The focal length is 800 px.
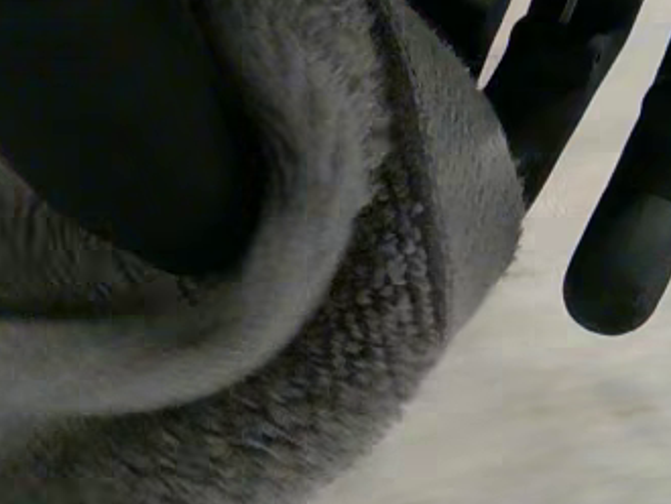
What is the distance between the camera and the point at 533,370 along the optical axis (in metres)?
0.56

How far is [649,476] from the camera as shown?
0.54m

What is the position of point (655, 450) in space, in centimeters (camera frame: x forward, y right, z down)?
(54.2, 22.4, 13.8)

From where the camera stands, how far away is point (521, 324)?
0.57 meters

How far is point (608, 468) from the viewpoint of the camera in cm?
53.7

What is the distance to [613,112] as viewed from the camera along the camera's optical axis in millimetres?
631

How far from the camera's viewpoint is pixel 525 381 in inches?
21.89

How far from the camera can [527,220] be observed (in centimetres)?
59.7

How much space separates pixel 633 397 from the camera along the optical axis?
55.4cm

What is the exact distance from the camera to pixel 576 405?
0.55 meters
